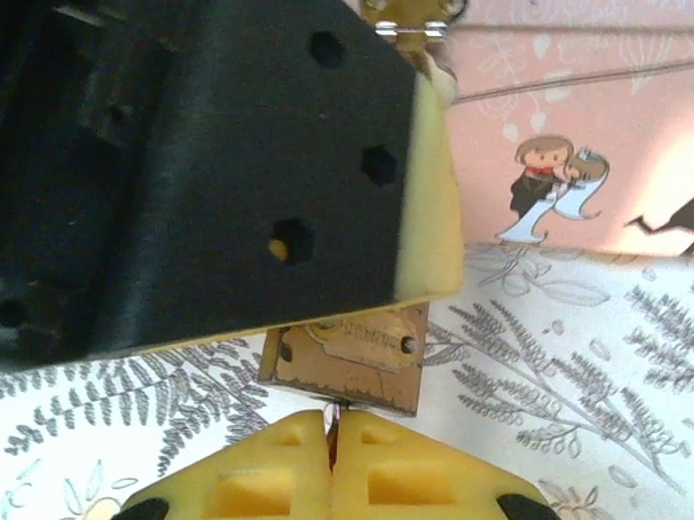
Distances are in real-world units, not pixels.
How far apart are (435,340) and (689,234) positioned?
0.266 ft

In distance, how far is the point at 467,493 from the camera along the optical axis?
66mm

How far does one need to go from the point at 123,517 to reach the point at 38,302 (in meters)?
0.028

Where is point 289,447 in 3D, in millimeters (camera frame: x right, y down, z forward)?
(-9, 28, 78)

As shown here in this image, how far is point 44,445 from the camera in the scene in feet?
0.476

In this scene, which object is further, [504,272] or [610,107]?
[504,272]

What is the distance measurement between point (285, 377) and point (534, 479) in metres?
0.090

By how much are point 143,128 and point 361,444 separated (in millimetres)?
54

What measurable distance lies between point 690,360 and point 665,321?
14mm

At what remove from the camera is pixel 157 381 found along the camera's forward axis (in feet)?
0.514

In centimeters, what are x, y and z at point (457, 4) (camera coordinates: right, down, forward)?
(2.4, -5.5, 11.1)

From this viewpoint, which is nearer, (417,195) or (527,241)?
(417,195)

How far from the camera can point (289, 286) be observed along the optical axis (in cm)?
6.1

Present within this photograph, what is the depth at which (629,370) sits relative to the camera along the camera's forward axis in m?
0.158

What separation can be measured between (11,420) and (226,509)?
0.371 feet

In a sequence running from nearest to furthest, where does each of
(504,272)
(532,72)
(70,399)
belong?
(532,72)
(70,399)
(504,272)

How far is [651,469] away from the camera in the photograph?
0.141m

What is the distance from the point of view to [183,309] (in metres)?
0.055

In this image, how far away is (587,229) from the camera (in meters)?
0.160

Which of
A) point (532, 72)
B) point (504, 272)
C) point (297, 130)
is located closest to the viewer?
point (297, 130)

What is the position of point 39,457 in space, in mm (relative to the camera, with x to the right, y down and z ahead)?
(-86, 55, 143)

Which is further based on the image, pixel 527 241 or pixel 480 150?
pixel 527 241

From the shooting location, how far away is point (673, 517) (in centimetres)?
13.4
